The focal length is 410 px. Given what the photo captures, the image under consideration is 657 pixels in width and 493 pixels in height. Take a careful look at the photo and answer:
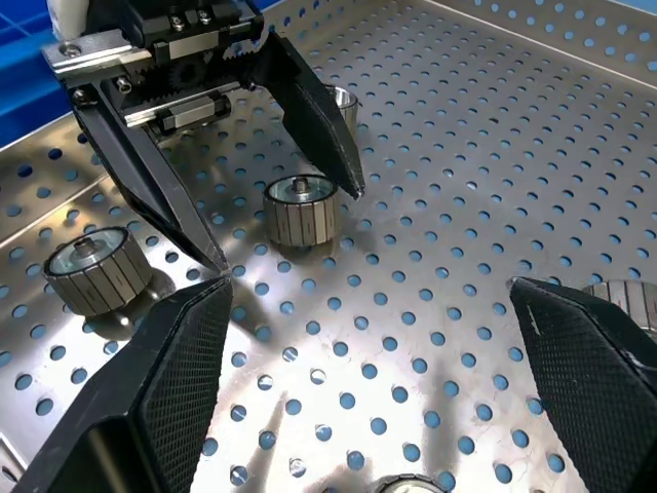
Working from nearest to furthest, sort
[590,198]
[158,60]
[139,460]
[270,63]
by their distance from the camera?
[139,460] → [158,60] → [270,63] → [590,198]

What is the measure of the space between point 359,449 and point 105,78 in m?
0.16

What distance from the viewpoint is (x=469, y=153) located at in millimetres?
240

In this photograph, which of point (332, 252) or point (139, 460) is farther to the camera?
point (332, 252)

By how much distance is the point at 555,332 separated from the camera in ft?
0.27

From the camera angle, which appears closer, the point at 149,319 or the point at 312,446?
the point at 149,319

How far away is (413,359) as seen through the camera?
17.0cm

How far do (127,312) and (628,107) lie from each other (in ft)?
1.09

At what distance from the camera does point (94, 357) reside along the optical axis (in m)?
0.16

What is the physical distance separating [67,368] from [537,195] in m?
0.24

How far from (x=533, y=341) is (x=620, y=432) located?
0.03 meters

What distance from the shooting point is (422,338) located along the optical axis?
175 millimetres

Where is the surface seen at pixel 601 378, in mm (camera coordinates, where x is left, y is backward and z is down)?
(-48, -69, 22)

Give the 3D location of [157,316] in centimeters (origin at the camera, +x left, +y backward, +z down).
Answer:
(3.1, -7.4, 1.3)

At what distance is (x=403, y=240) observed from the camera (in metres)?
0.20

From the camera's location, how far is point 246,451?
14.8 cm

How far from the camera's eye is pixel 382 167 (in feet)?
0.76

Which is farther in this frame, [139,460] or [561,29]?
[561,29]

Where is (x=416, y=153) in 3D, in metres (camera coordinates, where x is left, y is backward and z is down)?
(-0.055, -0.238, -0.056)

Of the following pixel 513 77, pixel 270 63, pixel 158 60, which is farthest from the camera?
pixel 513 77

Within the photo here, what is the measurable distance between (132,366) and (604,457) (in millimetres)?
79

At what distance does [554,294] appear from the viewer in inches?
3.32

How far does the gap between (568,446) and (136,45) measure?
15.9cm
